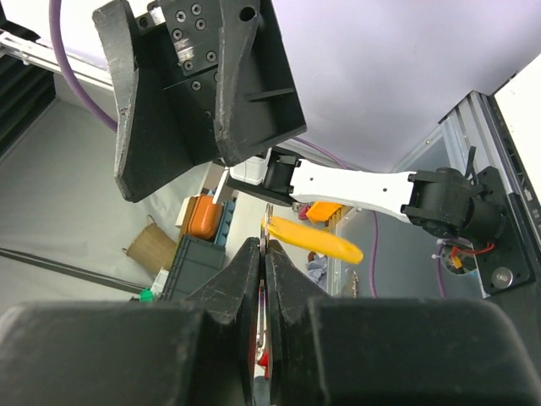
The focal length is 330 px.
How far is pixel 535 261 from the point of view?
16.58 inches

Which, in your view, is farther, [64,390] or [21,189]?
[21,189]

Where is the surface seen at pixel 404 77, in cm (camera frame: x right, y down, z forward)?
(26.3, -24.1, 64.1)

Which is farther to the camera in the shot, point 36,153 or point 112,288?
point 36,153

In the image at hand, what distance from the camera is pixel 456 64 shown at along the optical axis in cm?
60.6

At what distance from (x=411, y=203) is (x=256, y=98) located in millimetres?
370

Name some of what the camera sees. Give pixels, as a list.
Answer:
- keyring [314, 241]

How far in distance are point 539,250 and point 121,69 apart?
1.697ft

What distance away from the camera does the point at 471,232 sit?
47.2 centimetres

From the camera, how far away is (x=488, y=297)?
0.47 meters

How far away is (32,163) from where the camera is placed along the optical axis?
271.0 cm

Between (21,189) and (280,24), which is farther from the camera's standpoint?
(21,189)

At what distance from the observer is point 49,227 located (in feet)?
8.19

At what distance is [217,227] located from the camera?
2763mm

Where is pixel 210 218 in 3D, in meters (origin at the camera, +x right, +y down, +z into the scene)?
(-0.466, 0.135, 2.691)

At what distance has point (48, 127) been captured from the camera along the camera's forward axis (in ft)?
9.70

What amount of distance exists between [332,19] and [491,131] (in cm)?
33.6

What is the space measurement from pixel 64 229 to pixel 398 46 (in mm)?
2681
